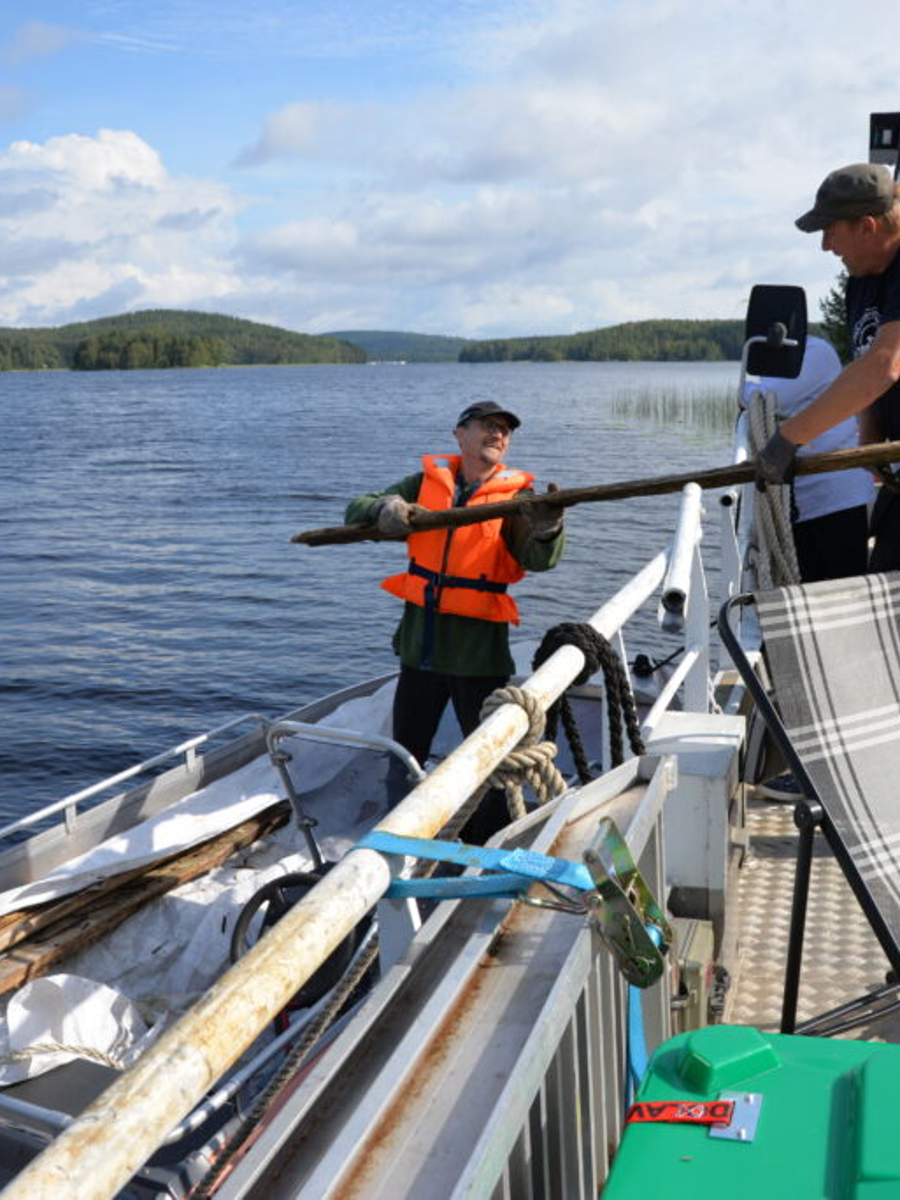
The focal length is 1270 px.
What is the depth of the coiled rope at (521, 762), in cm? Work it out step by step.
Opposite edges: (494, 691), (527, 813)
Real size ≈ 21.2 cm
Apparent size = sqrt((527 - 494)^2 + (813 - 691)^2) = 126 px
Distance from the camera = focal length * real size / apparent size = 1270 * 21.2 / 126 = 213.7 cm
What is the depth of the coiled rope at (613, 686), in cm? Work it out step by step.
Opposite edges: (555, 624), (590, 781)
Real size ≈ 33.7 cm
Apparent size = sqrt((590 - 555)^2 + (781 - 624)^2) = 161 px
Distance from the camera = focal length * real size / apparent size = 1270 * 33.7 / 161 = 265.8 cm
